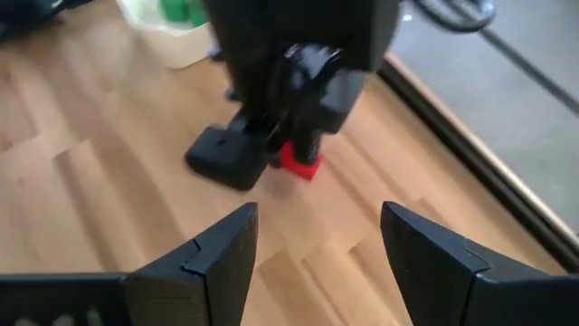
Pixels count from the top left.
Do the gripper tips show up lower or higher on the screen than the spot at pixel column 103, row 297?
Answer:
higher
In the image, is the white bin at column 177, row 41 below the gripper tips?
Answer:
no
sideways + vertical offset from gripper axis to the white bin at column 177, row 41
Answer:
left: 6.3 in, then up: 2.8 in
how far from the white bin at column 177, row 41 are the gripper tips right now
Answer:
13.7 in
